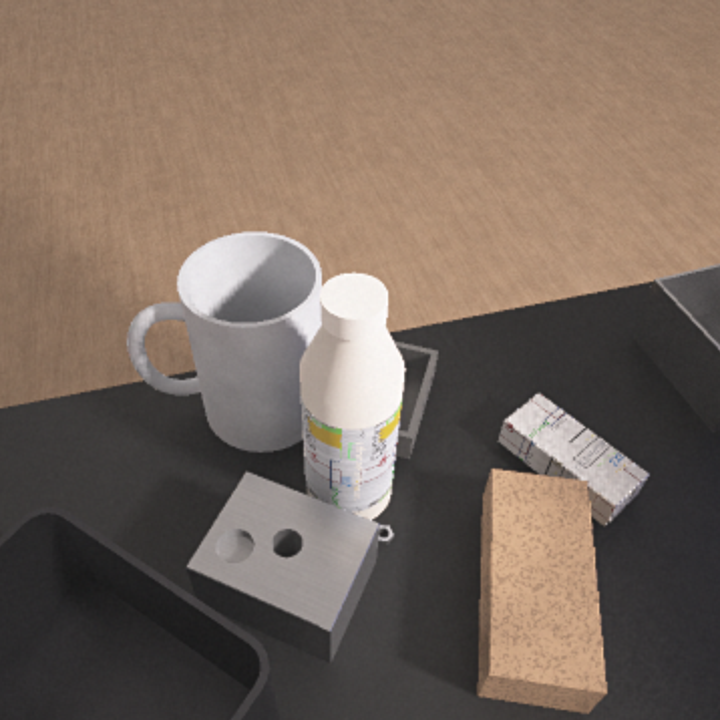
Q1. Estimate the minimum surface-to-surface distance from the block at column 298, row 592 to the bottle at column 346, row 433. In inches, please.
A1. 0.5

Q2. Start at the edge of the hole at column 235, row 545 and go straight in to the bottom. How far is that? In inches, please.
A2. 0.3

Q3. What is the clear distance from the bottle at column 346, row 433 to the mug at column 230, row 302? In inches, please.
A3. 0.8

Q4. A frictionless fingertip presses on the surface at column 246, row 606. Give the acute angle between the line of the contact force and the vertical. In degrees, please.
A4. 90

